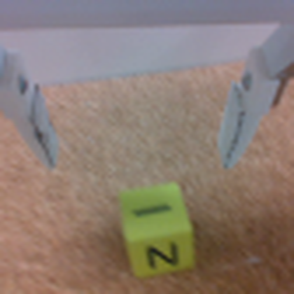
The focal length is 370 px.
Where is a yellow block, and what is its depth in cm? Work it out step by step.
Pixel: (159, 229)
Endpoints: (150, 190), (163, 269)
Apparent size = sqrt((163 - 150)^2 + (269 - 190)^2) = 80 px
Actual size: about 4.4 cm
Depth = focal length * actual size / apparent size = 370 * 4.4 / 80 = 20.4 cm
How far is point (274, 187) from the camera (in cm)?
24.9
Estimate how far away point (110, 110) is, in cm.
32.1
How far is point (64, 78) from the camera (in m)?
0.357
